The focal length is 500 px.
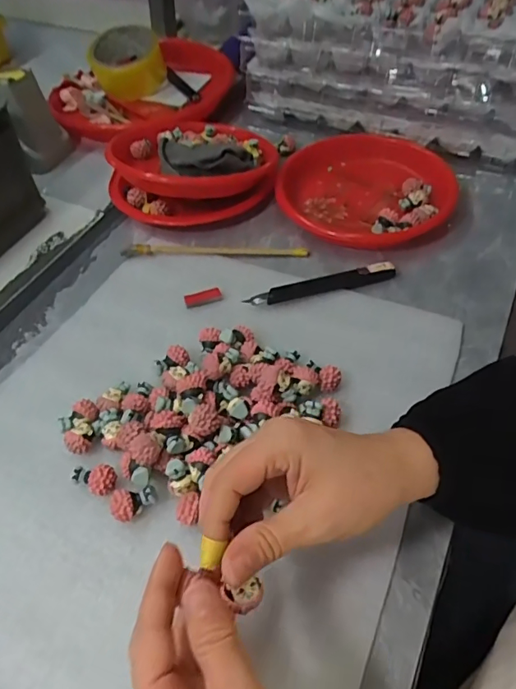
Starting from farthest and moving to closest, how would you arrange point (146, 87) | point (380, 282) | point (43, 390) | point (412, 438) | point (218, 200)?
point (146, 87) → point (218, 200) → point (380, 282) → point (43, 390) → point (412, 438)

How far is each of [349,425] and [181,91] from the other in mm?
567

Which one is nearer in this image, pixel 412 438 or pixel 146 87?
pixel 412 438

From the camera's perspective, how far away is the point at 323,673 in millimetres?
278

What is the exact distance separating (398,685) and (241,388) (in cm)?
20.5

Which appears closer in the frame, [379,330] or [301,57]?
[379,330]

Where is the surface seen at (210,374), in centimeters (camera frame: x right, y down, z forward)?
(-3.5, 2.2, 37.2)

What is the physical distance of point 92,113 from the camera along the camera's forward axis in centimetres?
67.3

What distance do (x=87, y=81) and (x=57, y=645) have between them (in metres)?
0.713

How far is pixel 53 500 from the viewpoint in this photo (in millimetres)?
342

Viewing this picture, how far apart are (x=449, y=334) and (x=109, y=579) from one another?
31.8 centimetres

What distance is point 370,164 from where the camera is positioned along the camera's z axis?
581mm

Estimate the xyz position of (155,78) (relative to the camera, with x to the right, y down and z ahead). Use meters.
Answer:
(-0.142, -0.370, 0.701)

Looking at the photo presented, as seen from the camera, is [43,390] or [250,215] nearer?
[43,390]

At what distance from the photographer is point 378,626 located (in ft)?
0.956

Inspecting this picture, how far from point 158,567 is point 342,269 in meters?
0.323

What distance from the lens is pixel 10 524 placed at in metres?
0.334

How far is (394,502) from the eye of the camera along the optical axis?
0.824 feet

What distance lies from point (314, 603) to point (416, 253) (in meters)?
0.327

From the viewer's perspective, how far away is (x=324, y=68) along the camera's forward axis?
58.0 cm

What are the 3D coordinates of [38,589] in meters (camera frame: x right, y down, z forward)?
(-0.135, 0.151, 0.309)

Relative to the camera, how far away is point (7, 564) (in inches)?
12.56

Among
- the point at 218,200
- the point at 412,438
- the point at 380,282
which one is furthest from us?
the point at 218,200
